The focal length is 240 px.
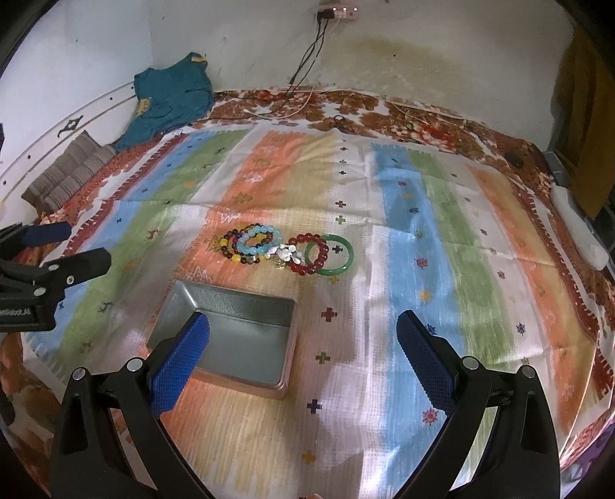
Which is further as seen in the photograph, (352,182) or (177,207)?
(352,182)

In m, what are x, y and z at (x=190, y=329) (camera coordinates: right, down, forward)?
(-0.050, 0.034, 0.090)

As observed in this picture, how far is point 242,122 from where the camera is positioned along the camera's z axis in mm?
712

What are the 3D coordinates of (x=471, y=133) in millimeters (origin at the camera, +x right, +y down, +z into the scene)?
(673, -480, 701)

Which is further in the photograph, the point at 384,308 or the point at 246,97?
the point at 246,97

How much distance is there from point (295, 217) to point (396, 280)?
0.192 m

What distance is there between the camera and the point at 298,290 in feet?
1.032

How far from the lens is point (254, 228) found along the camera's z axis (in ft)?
1.221

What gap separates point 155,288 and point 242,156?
0.392 meters

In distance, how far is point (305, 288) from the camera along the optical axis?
316mm

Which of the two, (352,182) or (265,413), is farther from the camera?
(352,182)

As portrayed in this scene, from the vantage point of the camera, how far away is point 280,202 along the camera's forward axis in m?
0.425

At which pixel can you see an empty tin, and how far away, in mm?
(231,307), 259 mm

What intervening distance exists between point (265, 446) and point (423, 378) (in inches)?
7.55

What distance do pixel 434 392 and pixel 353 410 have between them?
0.566ft

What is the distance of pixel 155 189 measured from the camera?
46.0 centimetres

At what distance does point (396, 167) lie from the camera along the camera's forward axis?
0.538 m

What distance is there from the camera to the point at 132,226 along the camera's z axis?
377mm

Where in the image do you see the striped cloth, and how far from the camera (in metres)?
(423, 230), 0.385 metres

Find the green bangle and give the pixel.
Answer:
[329, 254]
